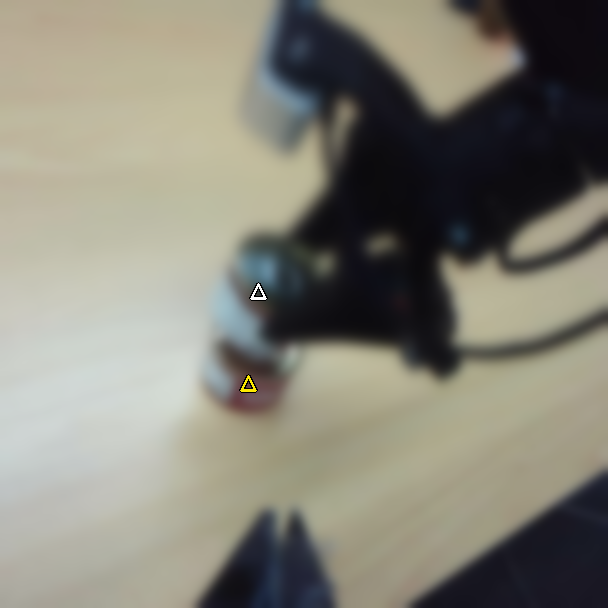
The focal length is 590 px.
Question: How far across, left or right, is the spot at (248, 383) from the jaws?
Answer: left: 4.3 cm

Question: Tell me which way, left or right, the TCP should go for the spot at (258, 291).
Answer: left

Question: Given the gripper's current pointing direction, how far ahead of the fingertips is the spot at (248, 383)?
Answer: 20.2 cm

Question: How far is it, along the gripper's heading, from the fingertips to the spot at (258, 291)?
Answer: 18.7 cm

